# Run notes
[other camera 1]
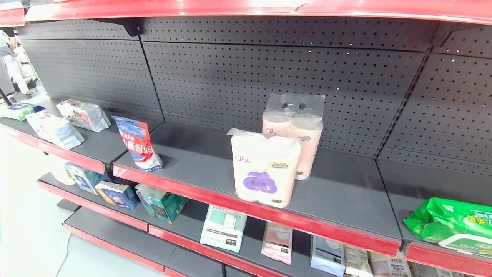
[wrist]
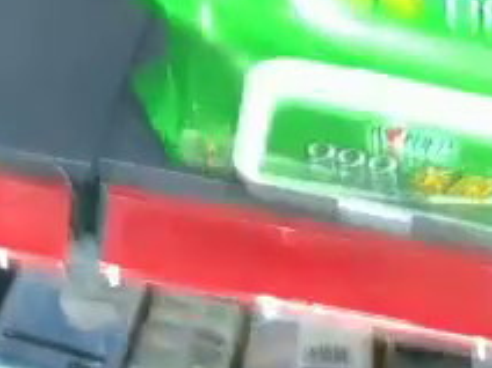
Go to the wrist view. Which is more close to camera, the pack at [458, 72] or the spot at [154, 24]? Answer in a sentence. That's the pack at [458, 72].
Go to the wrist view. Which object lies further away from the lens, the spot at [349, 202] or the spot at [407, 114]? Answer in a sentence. My answer is the spot at [349, 202].
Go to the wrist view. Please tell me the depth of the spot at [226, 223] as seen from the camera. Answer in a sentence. It's roughly 30.8 cm from the lens.
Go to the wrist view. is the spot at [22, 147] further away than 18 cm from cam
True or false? True
